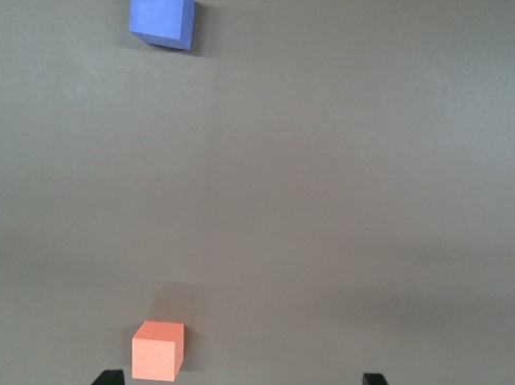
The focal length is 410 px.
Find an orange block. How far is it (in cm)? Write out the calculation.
Pixel: (157, 351)
Opposite edges: (156, 380), (159, 321)
Size in the image = √((159 - 156)² + (380 - 321)²) = 59 px
Physical size ≈ 8.4 cm
Depth = focal length · physical size / size in the image = 410 · 8.4 / 59 = 58.4 cm
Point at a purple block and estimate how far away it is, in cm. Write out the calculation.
Pixel: (162, 14)
Opposite edges: (129, 16), (194, 16)
Size in the image = 194 - 129 = 65 px
Physical size ≈ 7.8 cm
Depth = focal length · physical size / size in the image = 410 · 7.8 / 65 = 49.2 cm
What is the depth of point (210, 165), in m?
0.561
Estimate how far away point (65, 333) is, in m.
0.619
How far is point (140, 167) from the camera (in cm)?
56.0
